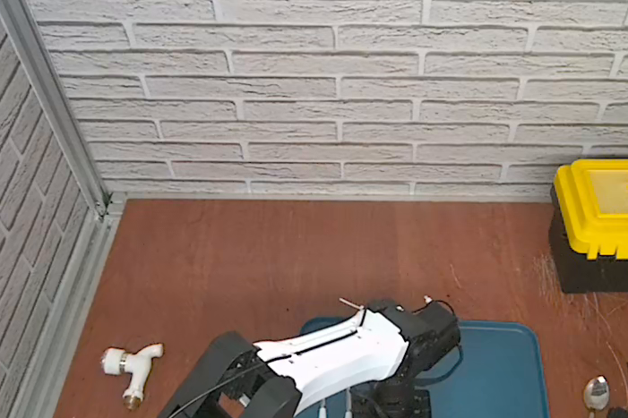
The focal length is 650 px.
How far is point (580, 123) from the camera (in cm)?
113.8
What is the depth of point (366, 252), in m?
1.161
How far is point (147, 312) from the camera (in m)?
1.082
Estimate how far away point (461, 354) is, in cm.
82.5
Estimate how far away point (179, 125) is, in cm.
114.6
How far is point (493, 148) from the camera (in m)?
1.181
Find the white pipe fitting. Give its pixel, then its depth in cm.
(115, 360), 97.3 cm
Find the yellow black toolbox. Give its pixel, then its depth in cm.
(622, 225), 97.2 cm
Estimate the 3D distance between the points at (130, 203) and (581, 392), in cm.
88.0
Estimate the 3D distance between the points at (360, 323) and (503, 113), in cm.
60.4
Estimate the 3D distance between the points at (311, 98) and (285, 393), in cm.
69.4
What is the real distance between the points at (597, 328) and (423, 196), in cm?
41.1
